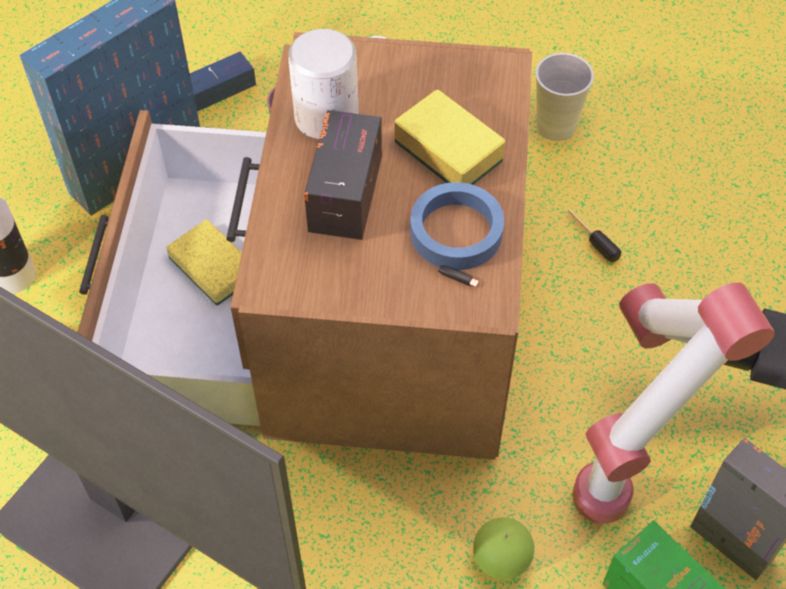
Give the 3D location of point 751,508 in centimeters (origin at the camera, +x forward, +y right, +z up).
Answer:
(133.8, 38.8, -23.2)

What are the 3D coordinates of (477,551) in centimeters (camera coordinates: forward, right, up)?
(140.4, 9.6, -29.3)

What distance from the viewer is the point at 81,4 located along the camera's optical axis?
1.954 metres

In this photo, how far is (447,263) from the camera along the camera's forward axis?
131.0 centimetres

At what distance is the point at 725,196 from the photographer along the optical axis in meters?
1.742

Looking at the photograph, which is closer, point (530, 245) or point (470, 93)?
point (470, 93)

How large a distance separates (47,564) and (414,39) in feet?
3.143

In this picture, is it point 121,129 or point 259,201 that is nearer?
point 259,201

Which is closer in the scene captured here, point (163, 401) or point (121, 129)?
point (163, 401)

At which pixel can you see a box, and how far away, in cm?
[344,175], 130.2 cm

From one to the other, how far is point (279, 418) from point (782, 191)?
0.794 m

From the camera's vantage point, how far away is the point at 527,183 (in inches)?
69.08

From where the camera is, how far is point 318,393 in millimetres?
1419

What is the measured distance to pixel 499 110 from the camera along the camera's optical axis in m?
1.444

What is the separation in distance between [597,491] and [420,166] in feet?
1.412

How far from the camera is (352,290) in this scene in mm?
1304

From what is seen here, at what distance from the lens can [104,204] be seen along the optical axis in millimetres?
1727

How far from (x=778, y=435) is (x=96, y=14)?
1002 mm
